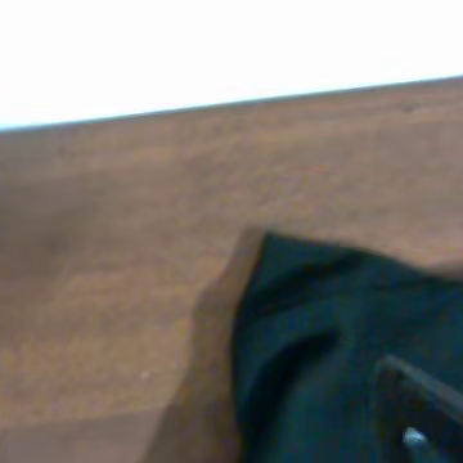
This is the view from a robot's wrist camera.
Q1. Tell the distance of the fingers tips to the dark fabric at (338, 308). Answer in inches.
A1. 5.2

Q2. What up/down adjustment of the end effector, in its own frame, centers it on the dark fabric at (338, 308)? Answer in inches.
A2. 1.9 down

